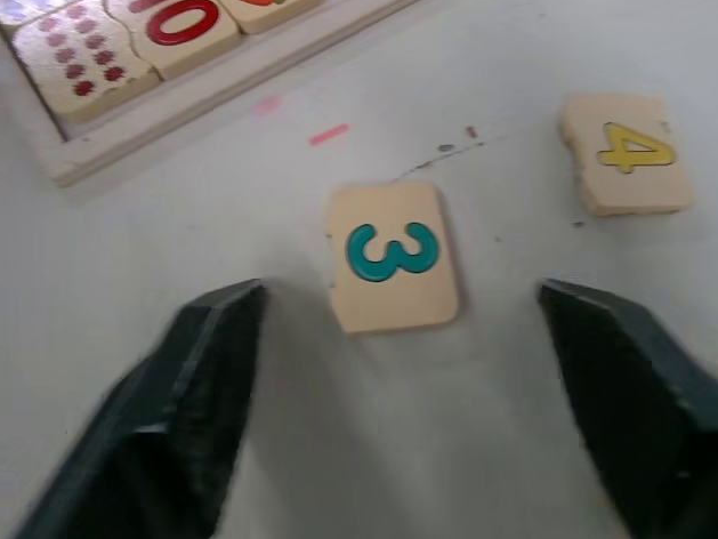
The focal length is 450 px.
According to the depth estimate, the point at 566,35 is 13.2 cm from the camera.
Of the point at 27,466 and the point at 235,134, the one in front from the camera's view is the point at 27,466.
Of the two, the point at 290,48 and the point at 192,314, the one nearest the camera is the point at 192,314.
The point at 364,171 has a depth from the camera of 11.6 cm.
